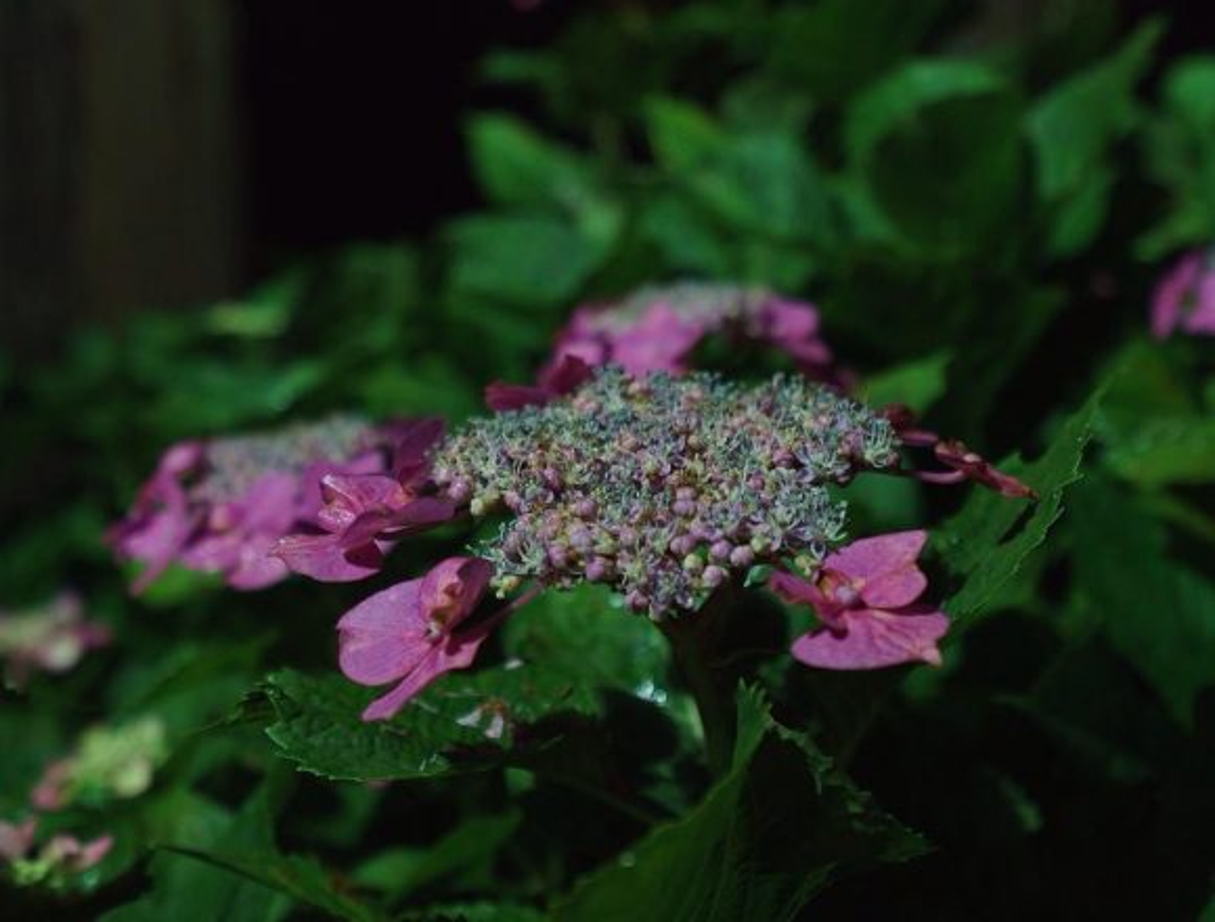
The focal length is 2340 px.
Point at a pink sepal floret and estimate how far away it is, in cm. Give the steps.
Location: (868, 606)
Endpoints: (778, 594), (941, 612)
Span in pixels = √((941 - 778)² + (612 - 594)²) = 164 px
True span ≈ 3.0 cm
Depth = focal length · true span / span in pixels = 2340 · 3.0 / 164 = 42.8 cm
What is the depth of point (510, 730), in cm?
45.5
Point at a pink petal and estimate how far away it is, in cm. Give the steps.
Location: (874, 640)
Endpoints: (792, 650), (947, 629)
Span in pixels = √((947 - 792)² + (650 - 629)²) = 156 px
True span ≈ 2.8 cm
Depth = focal length · true span / span in pixels = 2340 · 2.8 / 156 = 42.0 cm
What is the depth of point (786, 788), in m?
0.43
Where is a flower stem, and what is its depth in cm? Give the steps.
Location: (704, 677)
Endpoints: (696, 612), (721, 774)
Span in pixels = √((721 - 696)² + (774 - 612)²) = 164 px
True span ≈ 3.2 cm
Depth = focal length · true span / span in pixels = 2340 · 3.2 / 164 = 45.7 cm
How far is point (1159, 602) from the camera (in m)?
0.60
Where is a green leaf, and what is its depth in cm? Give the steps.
Location: (420, 728)
Endpoints: (269, 732), (591, 707)
Span in pixels = √((591 - 269)² + (732 - 707)²) = 323 px
True span ≈ 6.3 cm
Depth = focal length · true span / span in pixels = 2340 · 6.3 / 323 = 45.6 cm
